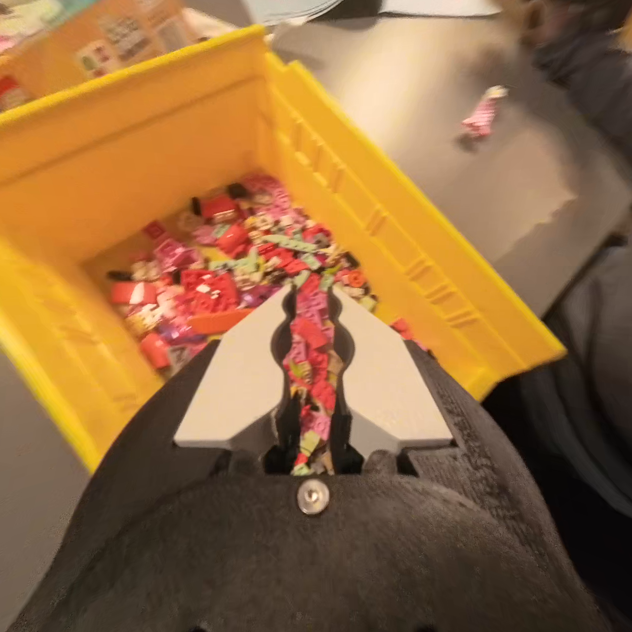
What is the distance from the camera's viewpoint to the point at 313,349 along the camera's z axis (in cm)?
22.2

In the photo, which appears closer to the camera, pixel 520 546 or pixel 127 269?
pixel 520 546

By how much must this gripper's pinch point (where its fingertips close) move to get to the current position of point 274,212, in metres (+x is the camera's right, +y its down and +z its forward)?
(-0.039, -0.082, 0.097)

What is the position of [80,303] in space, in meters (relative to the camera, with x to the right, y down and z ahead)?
(-0.154, -0.008, 0.173)

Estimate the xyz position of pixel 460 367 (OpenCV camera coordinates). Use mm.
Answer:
(119, 42, 219)

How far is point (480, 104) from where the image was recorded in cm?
33.1

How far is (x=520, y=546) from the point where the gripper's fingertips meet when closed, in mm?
125

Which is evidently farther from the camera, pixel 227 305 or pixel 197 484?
pixel 227 305

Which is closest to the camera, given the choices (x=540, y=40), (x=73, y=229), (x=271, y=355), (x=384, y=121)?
(x=271, y=355)

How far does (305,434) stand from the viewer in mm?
199

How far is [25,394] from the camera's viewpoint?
0.624 feet

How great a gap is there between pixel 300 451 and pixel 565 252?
0.36m

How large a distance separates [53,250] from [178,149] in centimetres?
11.5

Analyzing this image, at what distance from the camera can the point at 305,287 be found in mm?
233

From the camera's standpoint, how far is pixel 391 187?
171 millimetres

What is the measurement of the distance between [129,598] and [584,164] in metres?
0.55

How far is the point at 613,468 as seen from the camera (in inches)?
10.22

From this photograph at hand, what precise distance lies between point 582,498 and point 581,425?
12.0cm

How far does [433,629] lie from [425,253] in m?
0.18

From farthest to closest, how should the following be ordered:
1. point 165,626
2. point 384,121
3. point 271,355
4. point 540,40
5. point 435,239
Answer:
point 540,40 > point 384,121 > point 435,239 > point 271,355 > point 165,626

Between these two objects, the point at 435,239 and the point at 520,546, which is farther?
the point at 435,239

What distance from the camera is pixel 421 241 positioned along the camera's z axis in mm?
178

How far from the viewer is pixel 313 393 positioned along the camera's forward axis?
0.702ft

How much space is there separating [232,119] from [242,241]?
0.304 feet

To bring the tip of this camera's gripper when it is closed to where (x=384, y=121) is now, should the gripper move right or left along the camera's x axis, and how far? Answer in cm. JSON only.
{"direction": "right", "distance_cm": 8.0}

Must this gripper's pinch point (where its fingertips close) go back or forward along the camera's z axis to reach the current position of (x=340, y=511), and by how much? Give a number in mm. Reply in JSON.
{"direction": "back", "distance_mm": 104}

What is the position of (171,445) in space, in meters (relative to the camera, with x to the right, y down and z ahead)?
(-0.034, 0.030, 0.062)
